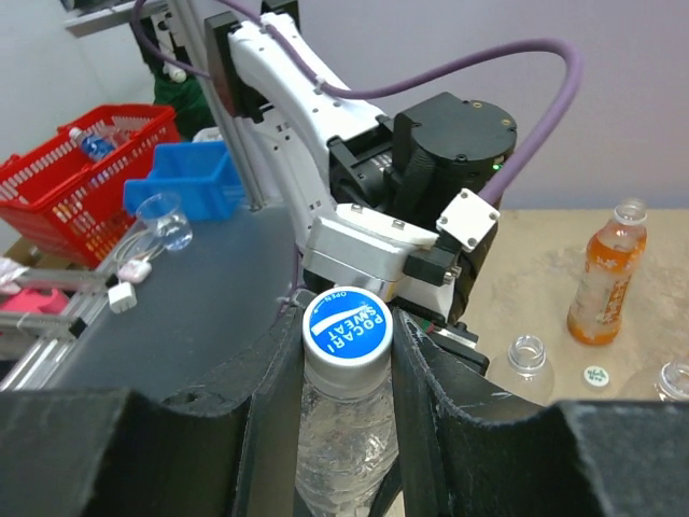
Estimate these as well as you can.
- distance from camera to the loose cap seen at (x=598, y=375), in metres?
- Close to 0.537m.
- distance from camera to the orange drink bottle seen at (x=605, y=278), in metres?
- Close to 0.484m.
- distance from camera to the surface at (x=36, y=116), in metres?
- Close to 2.068m.
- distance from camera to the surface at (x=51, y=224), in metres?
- Close to 0.931m.
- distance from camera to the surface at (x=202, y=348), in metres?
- Close to 0.681m.
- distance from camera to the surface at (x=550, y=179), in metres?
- Close to 0.768m.
